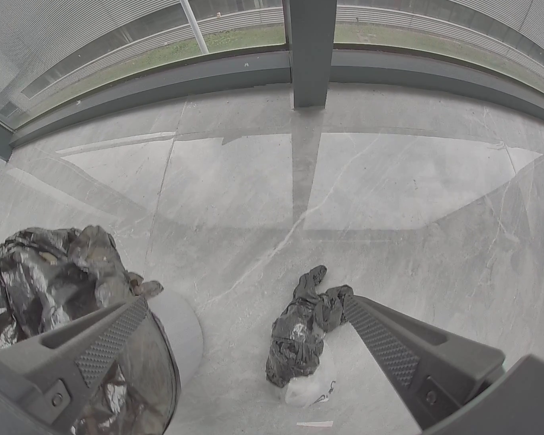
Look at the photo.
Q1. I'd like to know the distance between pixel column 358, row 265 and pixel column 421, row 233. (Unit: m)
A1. 0.122 m.

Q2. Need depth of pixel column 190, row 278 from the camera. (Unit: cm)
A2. 31.4 cm.

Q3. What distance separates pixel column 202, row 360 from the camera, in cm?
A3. 28.4 cm.

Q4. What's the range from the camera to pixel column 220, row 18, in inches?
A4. 12.1 in.

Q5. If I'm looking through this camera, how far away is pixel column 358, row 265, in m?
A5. 0.308 m.

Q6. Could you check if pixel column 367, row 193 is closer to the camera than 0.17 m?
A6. No.

